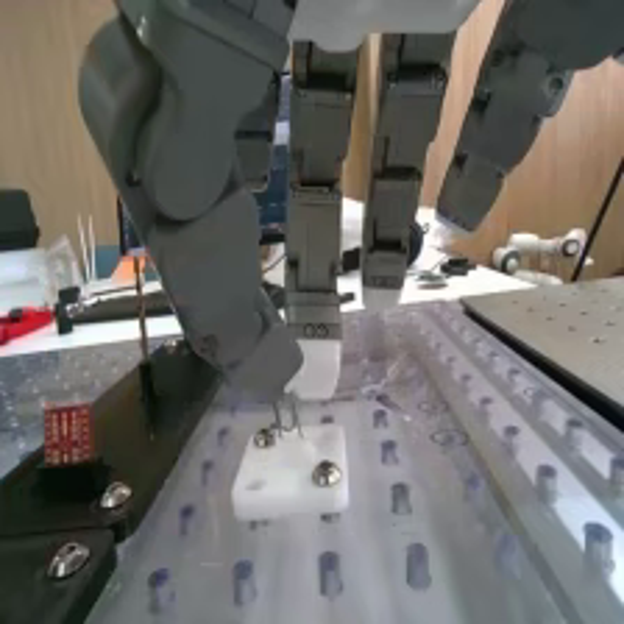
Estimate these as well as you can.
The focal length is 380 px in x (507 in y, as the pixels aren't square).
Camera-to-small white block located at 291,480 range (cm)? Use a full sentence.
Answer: Looking through the camera, the small white block located at 291,480 is about 13.2 cm away.
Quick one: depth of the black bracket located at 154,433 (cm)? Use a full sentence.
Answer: The black bracket located at 154,433 is at a depth of 17.6 cm.
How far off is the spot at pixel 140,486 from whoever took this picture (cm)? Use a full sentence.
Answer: From the viewpoint of this photo, the spot at pixel 140,486 is 14.0 cm away.
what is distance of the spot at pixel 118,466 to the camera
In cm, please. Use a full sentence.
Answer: From where the picture was taken, the spot at pixel 118,466 is about 15.4 cm away.
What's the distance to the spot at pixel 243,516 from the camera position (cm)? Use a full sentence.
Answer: The picture puts the spot at pixel 243,516 at a depth of 12.9 cm.
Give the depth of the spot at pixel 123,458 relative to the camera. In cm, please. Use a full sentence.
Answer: The picture puts the spot at pixel 123,458 at a depth of 15.9 cm.
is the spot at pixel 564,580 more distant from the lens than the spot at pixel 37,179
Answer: no
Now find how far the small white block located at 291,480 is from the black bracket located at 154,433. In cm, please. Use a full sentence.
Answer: The distance separating the black bracket located at 154,433 and the small white block located at 291,480 is roughly 7.9 cm.
